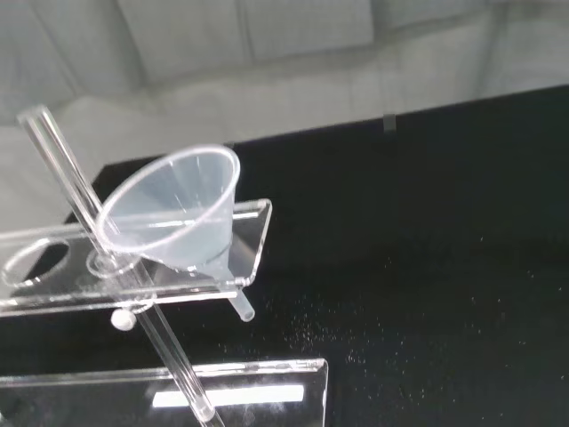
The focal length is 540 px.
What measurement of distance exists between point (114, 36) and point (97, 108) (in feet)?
0.577

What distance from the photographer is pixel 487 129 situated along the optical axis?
0.698 meters

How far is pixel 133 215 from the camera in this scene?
12.95 inches

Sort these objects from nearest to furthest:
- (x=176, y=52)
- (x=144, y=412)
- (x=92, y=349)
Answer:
1. (x=144, y=412)
2. (x=92, y=349)
3. (x=176, y=52)

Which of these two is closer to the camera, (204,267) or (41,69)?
(204,267)

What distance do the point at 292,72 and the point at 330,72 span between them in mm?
77

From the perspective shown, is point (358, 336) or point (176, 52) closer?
point (358, 336)

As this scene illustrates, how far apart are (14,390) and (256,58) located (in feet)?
2.522

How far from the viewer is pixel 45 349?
0.568m

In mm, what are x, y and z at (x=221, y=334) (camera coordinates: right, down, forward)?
(-63, 116, 525)

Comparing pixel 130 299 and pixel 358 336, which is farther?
pixel 358 336

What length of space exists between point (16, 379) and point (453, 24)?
950 mm

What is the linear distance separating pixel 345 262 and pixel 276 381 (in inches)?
6.00

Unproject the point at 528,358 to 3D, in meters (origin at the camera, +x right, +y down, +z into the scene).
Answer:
(0.187, 0.112, 0.426)

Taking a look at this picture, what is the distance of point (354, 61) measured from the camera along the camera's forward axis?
111.2 cm

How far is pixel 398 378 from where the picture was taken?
43.8cm

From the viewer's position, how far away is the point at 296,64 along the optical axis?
111.6 centimetres

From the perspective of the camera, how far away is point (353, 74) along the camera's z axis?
113.1 cm

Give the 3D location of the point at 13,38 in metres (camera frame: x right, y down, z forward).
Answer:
(-0.540, -0.348, 1.084)

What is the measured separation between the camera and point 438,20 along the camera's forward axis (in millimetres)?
1056

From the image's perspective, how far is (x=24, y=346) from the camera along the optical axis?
22.84 inches

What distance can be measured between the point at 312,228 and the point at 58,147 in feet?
1.186

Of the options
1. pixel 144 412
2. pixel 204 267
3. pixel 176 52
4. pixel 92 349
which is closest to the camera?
pixel 204 267
